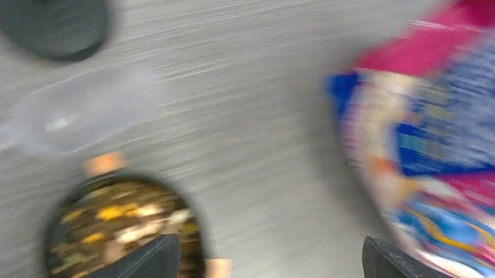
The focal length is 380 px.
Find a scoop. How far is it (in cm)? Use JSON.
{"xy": [75, 113], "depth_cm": 34.7}
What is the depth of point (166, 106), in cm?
38.0
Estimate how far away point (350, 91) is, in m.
0.404
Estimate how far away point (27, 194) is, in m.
0.327
